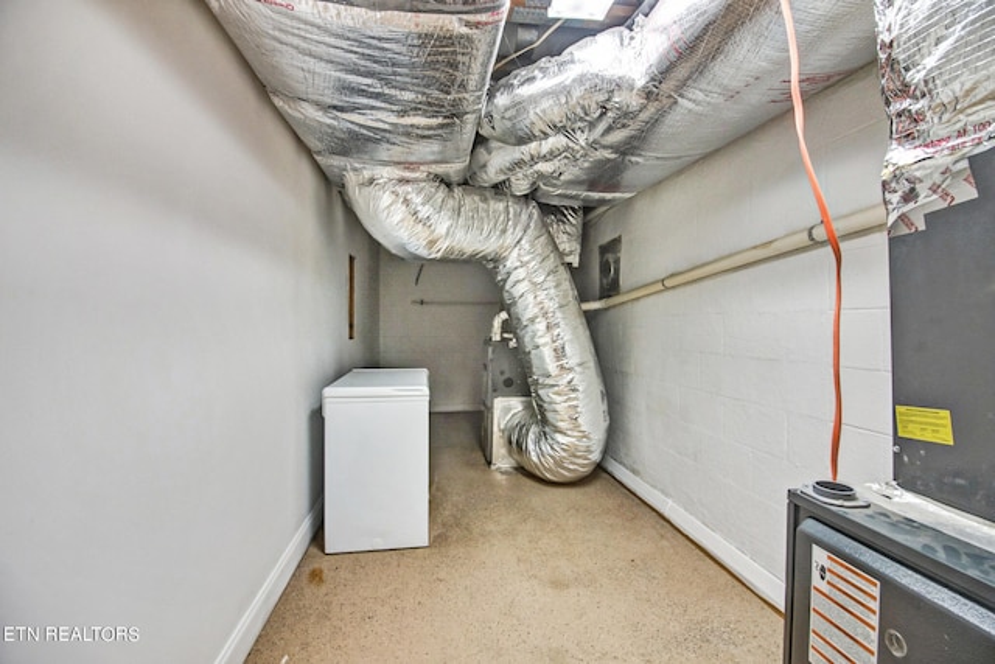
the yellow warning label z-depth:
4.0 ft.
distance camera to the spot at <45, 381>:
4.1 ft.
the spot at <952, 286> depth:
3.8 ft.
the spot at <39, 220> observed depth:
4.0 ft.
camera-to-spot at <95, 20> distance:
4.4 ft.
3D distance between the yellow warning label at <924, 425> and the spot at <952, 286>:
1.2 ft.
